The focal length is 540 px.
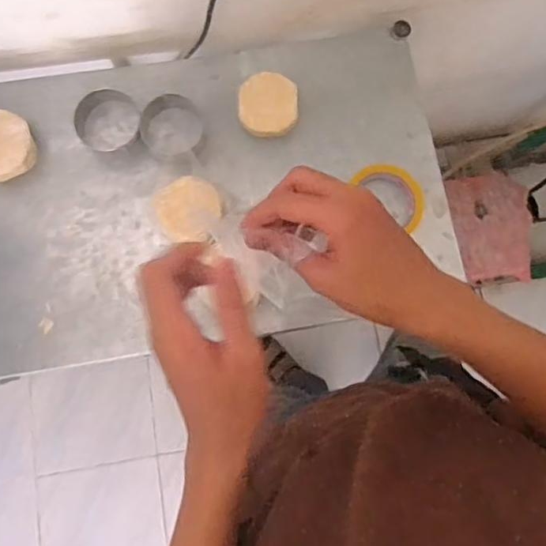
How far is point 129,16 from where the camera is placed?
2.003 feet

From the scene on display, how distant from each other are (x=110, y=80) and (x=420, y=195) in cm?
43.1

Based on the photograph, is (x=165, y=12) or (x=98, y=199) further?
(x=98, y=199)

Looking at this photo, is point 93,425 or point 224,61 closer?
point 224,61

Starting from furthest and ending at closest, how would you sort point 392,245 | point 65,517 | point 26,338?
point 65,517, point 26,338, point 392,245

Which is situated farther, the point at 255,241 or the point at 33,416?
the point at 33,416

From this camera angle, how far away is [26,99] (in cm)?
68.0

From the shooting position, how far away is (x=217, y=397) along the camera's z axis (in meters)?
0.371

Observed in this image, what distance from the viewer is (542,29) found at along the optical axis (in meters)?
1.078

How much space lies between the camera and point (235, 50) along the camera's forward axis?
2.307 feet

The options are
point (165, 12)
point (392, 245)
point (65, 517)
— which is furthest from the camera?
point (65, 517)

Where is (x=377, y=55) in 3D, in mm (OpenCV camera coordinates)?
(143, -302, 702)

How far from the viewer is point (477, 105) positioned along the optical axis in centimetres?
135.8

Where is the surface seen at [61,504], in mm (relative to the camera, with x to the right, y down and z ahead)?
(-536, 564, 1467)

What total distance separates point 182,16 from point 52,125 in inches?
8.89

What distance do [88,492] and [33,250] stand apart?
3.304 feet

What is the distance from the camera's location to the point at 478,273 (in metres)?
1.280

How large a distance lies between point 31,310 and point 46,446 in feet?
3.055

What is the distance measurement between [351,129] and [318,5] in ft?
0.551

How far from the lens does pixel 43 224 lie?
686mm

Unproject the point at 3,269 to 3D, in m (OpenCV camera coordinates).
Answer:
(-0.342, -0.010, 0.686)

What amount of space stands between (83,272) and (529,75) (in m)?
1.095

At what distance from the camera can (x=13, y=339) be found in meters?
0.678
